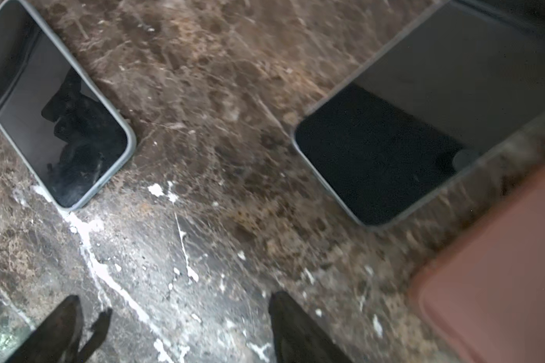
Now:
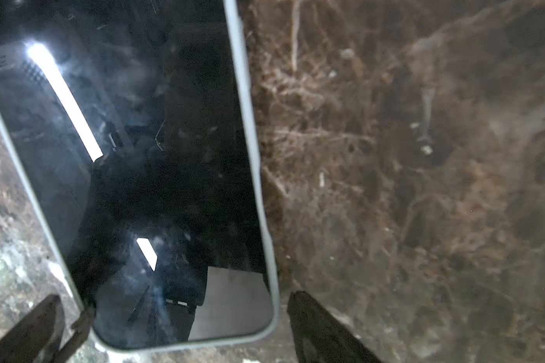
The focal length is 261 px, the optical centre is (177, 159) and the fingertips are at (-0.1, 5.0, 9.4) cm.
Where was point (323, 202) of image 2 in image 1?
[128, 76]
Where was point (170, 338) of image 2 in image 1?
[91, 182]
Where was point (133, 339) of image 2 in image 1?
[75, 195]
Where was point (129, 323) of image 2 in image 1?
[71, 186]
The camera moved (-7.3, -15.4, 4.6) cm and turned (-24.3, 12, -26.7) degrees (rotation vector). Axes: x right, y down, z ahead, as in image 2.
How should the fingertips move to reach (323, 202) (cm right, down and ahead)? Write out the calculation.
Match in image 1: (128, 76)
Lens distortion: small
With the camera's turn undone = (128, 76) rotated by (24.3, -12, 26.7) degrees = (137, -118)
Shift in y = -118 - 202 = -320 px
Pixels from centre = -118 - 159 = -277 px
Depth = (focal length × move down - pixels from centre × move ahead) / shift = (261 × (-15.4) - (-277) × 4.6) / (-320) = (-4019.4 - (-1274.2)) / (-320) = -2745.2 / (-320) = 8.6 cm
Right of the camera = (x - centre x) × depth / focal length = (323 - 177) × 8.6 / 261 = 4.8 cm
Down from the camera = (y - centre y) × depth / focal length = (202 - 159) × 8.6 / 261 = 1.4 cm
From the fingertips = (right, down, depth) - fingertips = (4.8, 1.4, 8.6) - (-0.1, 5.0, 9.4) = (4.9, -3.6, -0.8) cm
Would the fingertips close on that exact spot? no
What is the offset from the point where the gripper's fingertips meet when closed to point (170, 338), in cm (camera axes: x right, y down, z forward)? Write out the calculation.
Match in image 1: (91, 182)
Lens distortion: small
With the camera's turn undone = (91, 182) rotated by (24.3, -12, 26.7) degrees = (42, 2)
Shift in y = 2 - 338 = -336 px
Pixels from centre = 2 - 159 = -157 px
Depth = (focal length × move down - pixels from centre × move ahead) / shift = (261 × (-15.4) - (-157) × 4.6) / (-336) = (-4019.4 - (-722.2)) / (-336) = -3297.2 / (-336) = 9.8 cm
Right of the camera ≈ -0.3 cm
Down from the camera ≈ 6.3 cm
From the fingertips = (right, down, depth) - fingertips = (-0.3, 6.3, 9.8) - (-0.1, 5.0, 9.4) = (-0.2, 1.3, 0.4) cm
Would the fingertips close on that exact spot? maybe
